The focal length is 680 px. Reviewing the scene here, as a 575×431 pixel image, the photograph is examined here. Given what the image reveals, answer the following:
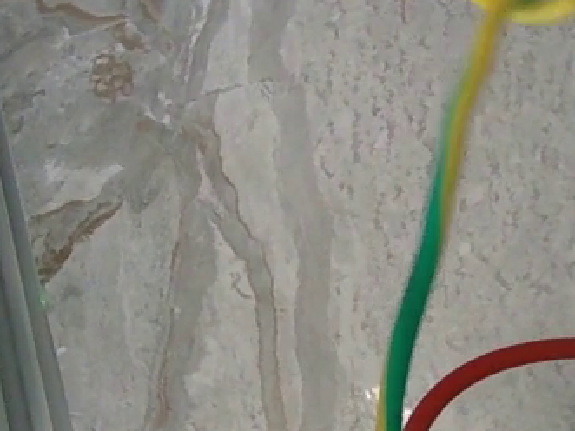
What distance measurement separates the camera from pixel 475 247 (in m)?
0.15

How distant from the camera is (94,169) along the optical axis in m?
0.24

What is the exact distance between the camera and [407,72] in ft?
0.58

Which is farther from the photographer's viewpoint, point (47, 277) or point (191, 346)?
point (47, 277)

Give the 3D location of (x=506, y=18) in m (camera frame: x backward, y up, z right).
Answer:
(-0.159, 0.047, 0.053)

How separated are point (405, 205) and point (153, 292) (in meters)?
0.09

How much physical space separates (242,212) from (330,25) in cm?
5.9

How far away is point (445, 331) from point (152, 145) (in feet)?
0.39

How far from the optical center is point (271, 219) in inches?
7.47

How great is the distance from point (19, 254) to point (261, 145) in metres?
0.10

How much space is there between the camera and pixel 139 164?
0.23 m

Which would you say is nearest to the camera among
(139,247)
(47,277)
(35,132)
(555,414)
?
(555,414)

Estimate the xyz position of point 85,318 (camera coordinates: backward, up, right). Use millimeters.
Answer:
(-223, -33, -62)

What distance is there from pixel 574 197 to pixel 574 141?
0.043 ft

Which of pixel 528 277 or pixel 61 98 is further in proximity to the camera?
pixel 61 98

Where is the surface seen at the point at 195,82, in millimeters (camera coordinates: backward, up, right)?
(-220, 41, -28)

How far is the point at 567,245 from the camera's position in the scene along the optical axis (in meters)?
0.14

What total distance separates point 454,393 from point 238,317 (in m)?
0.07

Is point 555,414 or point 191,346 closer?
point 555,414

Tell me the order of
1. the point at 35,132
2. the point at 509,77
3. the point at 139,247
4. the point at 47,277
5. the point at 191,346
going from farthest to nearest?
the point at 35,132 → the point at 47,277 → the point at 139,247 → the point at 191,346 → the point at 509,77

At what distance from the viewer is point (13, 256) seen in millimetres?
253

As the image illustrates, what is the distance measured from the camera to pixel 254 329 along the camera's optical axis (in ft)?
0.60

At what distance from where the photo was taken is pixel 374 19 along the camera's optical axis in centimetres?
18.6
